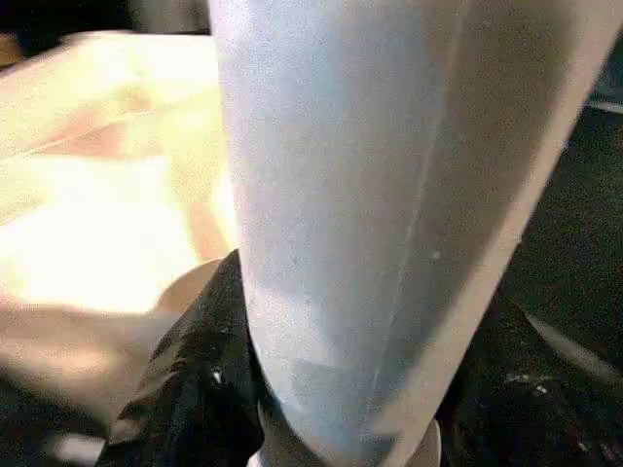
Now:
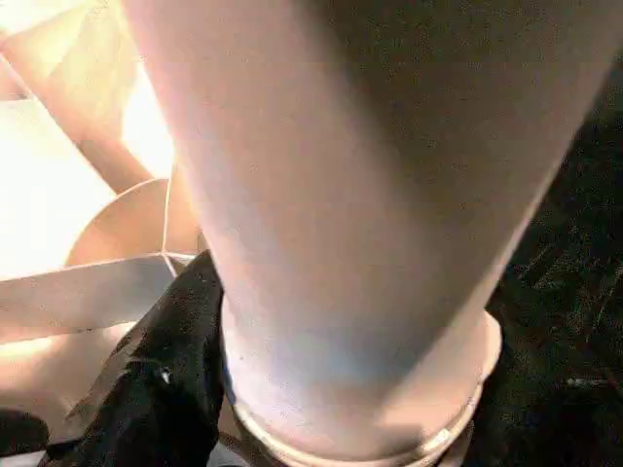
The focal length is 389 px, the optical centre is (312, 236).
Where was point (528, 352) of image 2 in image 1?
on the gripper
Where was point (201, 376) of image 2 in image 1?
on the gripper
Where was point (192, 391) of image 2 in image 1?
on the gripper
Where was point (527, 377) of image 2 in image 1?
on the gripper
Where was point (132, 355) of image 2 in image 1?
on the gripper
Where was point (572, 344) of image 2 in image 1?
on the gripper
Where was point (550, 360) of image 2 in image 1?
on the gripper
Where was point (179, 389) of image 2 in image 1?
on the gripper
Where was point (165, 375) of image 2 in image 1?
on the gripper
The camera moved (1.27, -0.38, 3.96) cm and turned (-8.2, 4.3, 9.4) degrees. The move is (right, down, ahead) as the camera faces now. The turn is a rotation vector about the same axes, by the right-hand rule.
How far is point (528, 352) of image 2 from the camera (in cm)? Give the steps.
Match in image 1: it moves with the camera, so can't triangulate
Depth ~ 6.8 cm
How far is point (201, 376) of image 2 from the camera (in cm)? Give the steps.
Match in image 1: it moves with the camera, so can't triangulate
Depth ~ 6.8 cm
